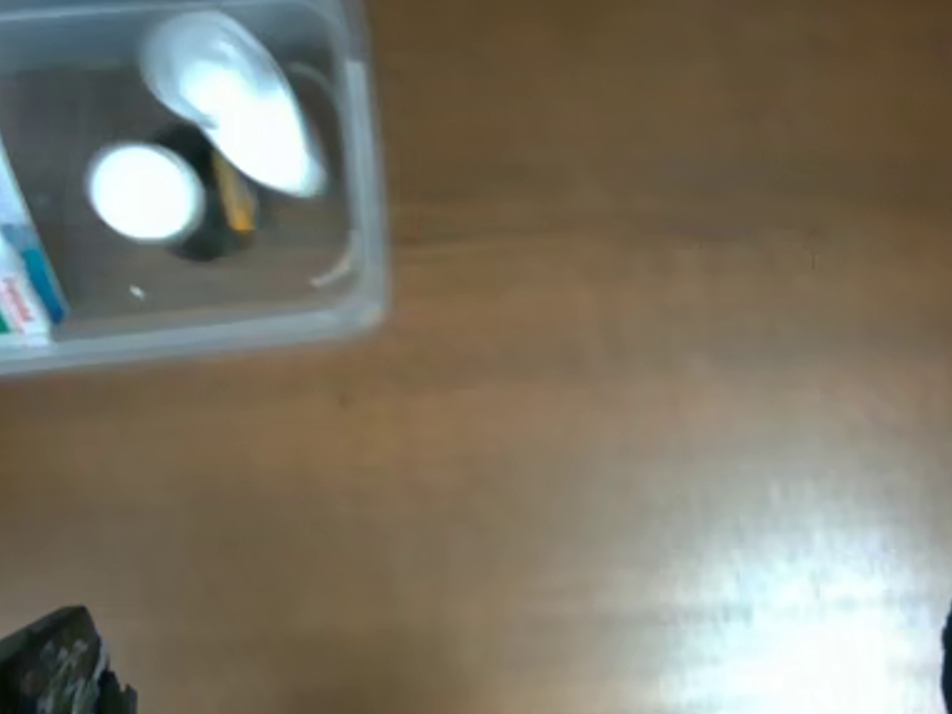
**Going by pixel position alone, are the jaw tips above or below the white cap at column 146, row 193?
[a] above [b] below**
b

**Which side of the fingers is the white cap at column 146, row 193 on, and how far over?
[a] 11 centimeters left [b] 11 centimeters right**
a

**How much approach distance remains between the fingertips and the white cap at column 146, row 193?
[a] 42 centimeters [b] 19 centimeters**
b

